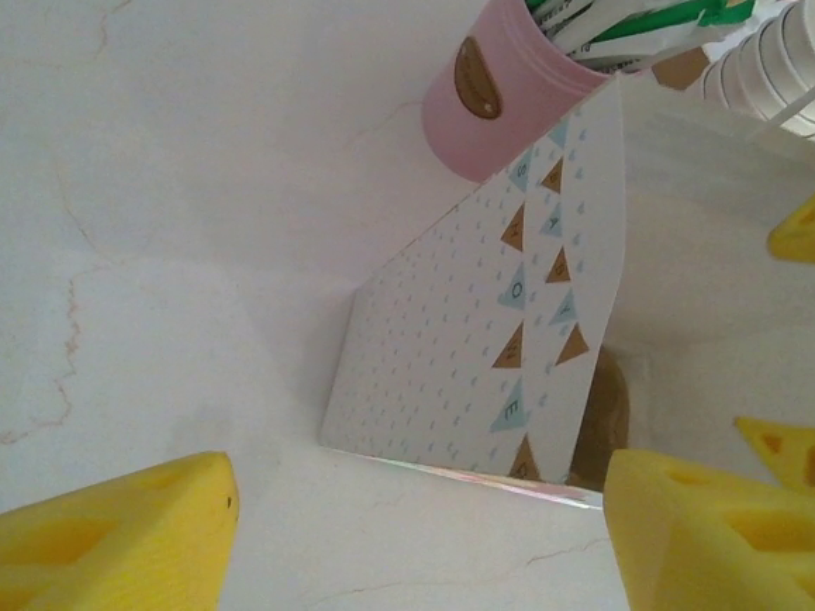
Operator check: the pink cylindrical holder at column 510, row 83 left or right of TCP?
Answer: The lateral correction needed for the pink cylindrical holder at column 510, row 83 is to the right.
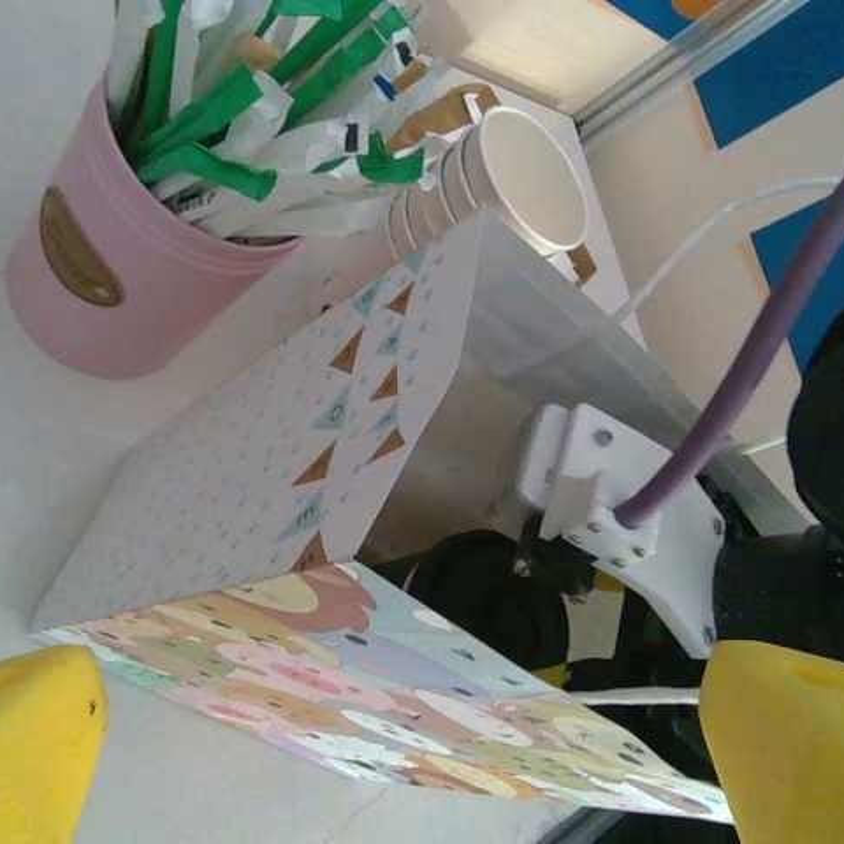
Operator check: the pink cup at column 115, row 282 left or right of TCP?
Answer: The lateral correction needed for the pink cup at column 115, row 282 is to the left.
